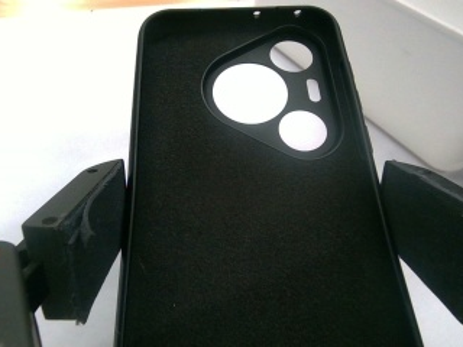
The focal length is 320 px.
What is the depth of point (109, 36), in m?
0.309
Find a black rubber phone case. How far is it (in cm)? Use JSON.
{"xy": [261, 263], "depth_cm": 8.6}
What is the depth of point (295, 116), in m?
0.107
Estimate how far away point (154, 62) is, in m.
0.114
